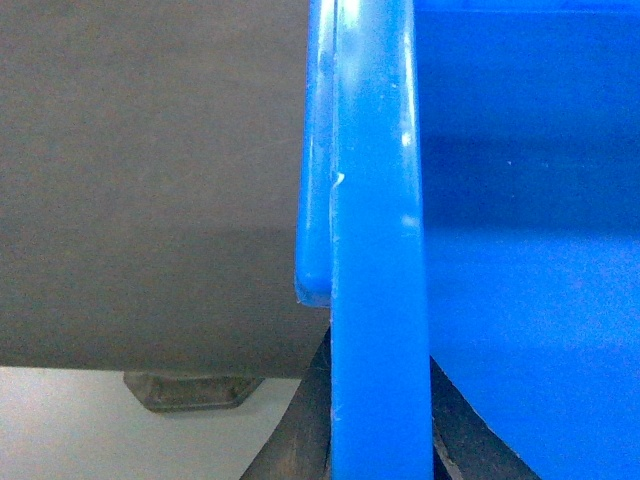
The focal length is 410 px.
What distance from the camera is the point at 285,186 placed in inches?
15.33

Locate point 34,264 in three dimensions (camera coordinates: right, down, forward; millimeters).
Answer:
(-260, 13, 355)

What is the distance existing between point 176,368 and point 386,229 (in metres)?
0.315

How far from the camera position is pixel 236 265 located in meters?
0.355

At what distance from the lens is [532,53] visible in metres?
0.241

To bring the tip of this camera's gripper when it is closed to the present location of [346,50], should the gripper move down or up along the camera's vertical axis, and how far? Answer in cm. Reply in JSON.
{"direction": "up", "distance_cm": 6.0}

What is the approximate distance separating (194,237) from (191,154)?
10.0 cm

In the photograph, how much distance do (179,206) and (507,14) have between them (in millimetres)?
305

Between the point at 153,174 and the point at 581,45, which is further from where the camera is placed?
the point at 153,174

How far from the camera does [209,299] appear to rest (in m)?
0.342

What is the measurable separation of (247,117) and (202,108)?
0.054m

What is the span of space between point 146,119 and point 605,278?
1.453ft

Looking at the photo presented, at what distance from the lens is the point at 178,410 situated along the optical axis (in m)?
1.166

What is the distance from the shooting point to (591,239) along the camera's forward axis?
0.776ft

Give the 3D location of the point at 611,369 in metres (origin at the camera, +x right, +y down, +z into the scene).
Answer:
(0.152, 0.065, 0.217)

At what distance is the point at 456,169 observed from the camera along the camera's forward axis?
0.250 metres

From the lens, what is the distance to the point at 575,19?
0.237 m

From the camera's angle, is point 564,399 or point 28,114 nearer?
point 564,399

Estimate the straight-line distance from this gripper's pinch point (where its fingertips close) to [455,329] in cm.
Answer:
13.6

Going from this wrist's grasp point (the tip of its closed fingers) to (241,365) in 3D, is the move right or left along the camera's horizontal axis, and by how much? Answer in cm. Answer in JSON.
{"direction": "left", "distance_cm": 8.0}

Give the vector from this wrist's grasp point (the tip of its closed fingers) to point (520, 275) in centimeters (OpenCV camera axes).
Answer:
(10.0, -0.8, 13.0)

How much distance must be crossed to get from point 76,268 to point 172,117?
190 millimetres

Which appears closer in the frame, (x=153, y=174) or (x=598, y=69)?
(x=598, y=69)

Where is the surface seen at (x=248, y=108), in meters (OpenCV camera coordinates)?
(-0.089, -0.155, 0.442)

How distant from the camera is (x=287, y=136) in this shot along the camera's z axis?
1.378 ft
